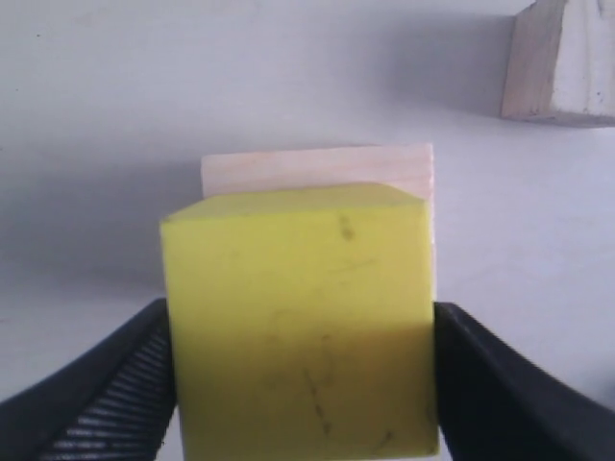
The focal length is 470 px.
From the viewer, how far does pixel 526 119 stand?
23.0 cm

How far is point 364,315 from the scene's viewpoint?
0.344ft

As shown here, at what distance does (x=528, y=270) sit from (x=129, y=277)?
0.209m

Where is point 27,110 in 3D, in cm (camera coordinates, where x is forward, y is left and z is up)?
(23.8, 13.9, 4.9)

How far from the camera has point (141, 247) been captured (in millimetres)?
247

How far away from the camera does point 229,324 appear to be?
104mm

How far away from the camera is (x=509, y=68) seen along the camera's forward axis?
233mm

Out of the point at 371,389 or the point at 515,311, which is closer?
the point at 371,389

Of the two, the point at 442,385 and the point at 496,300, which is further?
the point at 496,300

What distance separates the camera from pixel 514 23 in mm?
234

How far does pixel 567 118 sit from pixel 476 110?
0.043 metres

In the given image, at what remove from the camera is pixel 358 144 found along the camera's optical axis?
0.791 ft

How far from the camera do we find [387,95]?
238mm

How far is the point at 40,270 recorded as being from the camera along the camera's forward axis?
0.248 metres

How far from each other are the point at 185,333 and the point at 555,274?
0.707ft

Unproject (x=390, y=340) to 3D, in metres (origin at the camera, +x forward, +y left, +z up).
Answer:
(0.106, -0.019, -0.029)

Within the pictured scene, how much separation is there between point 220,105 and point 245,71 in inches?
0.82

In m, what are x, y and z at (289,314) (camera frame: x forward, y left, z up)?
(0.105, 0.003, -0.023)

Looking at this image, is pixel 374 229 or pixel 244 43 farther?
pixel 244 43

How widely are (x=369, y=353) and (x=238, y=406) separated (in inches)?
1.24

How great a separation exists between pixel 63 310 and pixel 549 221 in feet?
0.844
